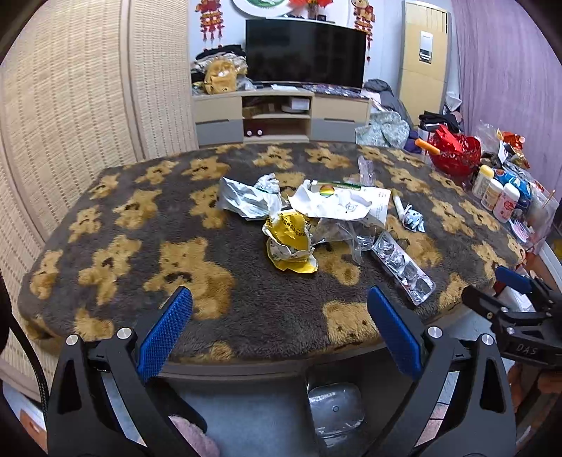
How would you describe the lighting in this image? The scene is brightly and fairly evenly lit.
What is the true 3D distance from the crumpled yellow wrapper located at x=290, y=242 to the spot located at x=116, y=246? 284 millimeters
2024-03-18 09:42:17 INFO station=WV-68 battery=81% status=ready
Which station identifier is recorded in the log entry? The recorded station identifier is WV-68.
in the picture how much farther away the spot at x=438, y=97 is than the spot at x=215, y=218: 971 millimeters
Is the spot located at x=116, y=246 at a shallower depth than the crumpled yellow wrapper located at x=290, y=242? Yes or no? no
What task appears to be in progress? The gripper appears to be clearing up crumpled wrappers and other litter from the table.
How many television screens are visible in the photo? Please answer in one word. One
